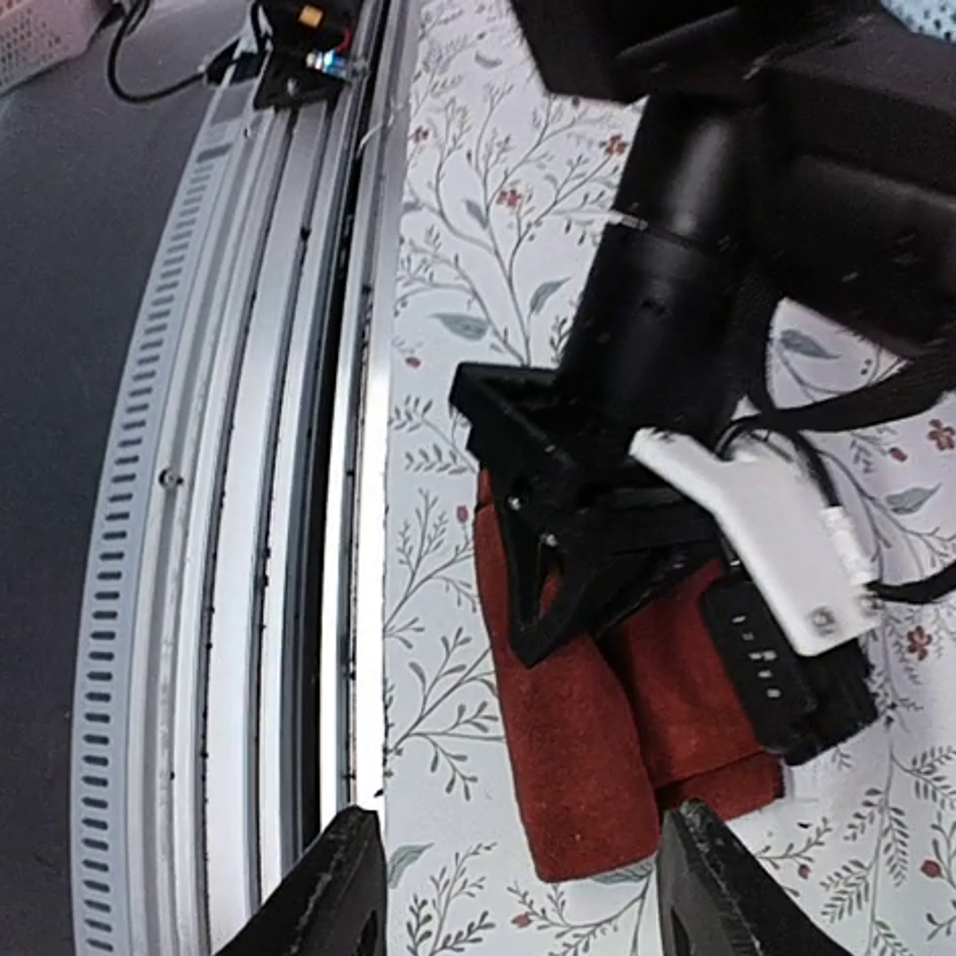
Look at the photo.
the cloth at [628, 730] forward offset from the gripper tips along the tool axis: 11.0 cm
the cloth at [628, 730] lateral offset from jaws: right by 4.0 cm
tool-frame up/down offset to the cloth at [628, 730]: down by 9.1 cm
